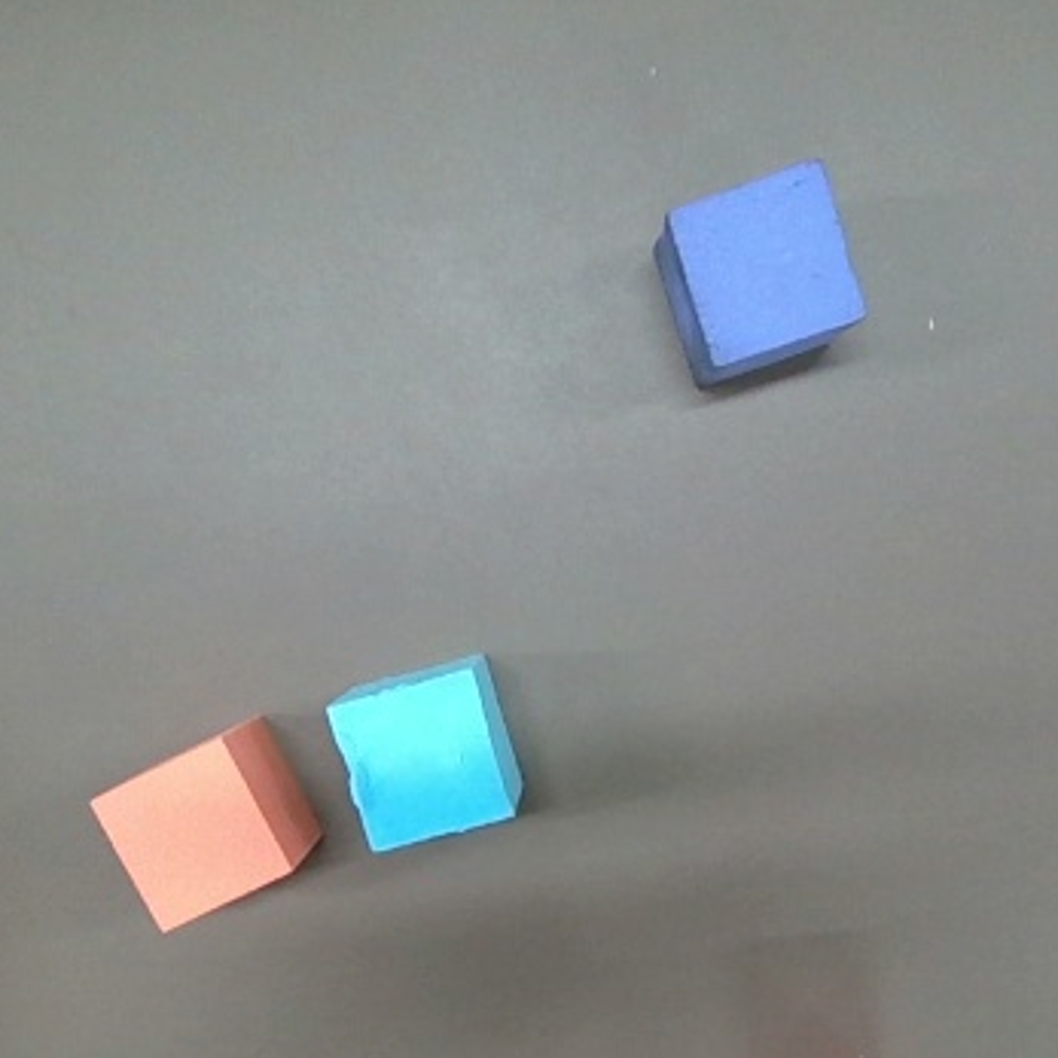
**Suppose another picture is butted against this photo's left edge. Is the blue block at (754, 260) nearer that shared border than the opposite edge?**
no

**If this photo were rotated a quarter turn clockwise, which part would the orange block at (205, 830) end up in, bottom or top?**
top

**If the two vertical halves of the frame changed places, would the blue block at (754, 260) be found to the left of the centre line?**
yes

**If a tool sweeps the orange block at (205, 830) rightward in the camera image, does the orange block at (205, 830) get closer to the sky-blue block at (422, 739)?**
yes

